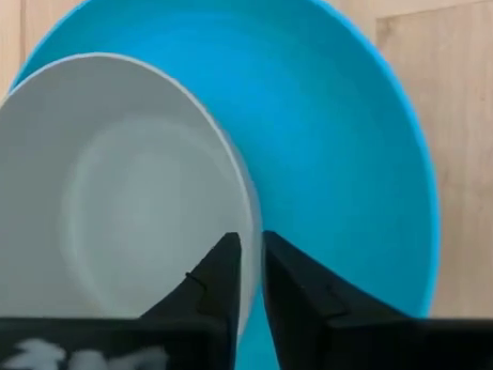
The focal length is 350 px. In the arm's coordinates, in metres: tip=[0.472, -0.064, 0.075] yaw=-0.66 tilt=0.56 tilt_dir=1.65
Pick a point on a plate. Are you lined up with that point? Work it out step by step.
Plate: pixel (353, 153)
Going straight down, the gripper lands at: (292, 229)
Gap right in the picture ≈ 0.030 m
Gap up in the picture ≈ 0.036 m
Picture right, in the arm's axes = (cos(yaw), sin(yaw)) = (cos(-0.66), sin(-0.66)) = (0.790, -0.613)
Picture up, in the arm's axes = (-sin(yaw), cos(yaw)) = (0.613, 0.790)
Move = gap right × picture right + gap up × picture up = 0.030 × (0.790, -0.613) + 0.036 × (0.613, 0.790) = (0.046, 0.010) m
Target = tip + move = (0.472, -0.064) + (0.046, 0.010) = (0.518, -0.054) m
Distance to move = √(0.046² + 0.010²) = 0.047 m
Lined up (within 0.02 m)? 0.047 ≥ 0.02, so no
